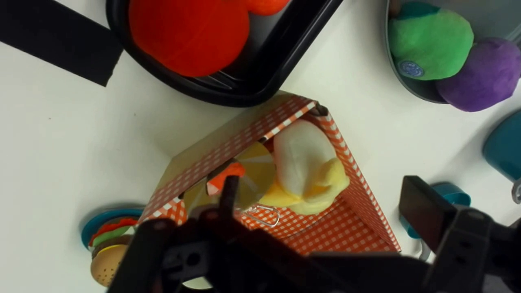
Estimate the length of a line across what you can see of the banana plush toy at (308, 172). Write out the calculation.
Actual size ≈ 6.8 cm
Opposite edges: (299, 213), (318, 128)
Apparent size = sqrt((318 - 299)^2 + (213 - 128)^2) = 87 px
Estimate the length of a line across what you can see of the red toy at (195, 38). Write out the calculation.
Actual size ≈ 7.6 cm
Opposite edges: (133, 38), (247, 38)
Apparent size = 247 - 133 = 114 px
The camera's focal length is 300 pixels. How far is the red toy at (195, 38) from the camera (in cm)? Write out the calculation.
Distance from the camera = focal length * actual size / apparent size = 300 * 7.6 / 114 = 20.0 cm
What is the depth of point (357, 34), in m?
0.297
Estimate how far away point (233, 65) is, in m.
0.282
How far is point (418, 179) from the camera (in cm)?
14.9
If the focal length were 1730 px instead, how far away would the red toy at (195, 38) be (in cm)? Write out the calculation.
Distance from the camera = focal length * actual size / apparent size = 1730 * 7.6 / 114 = 115.3 cm
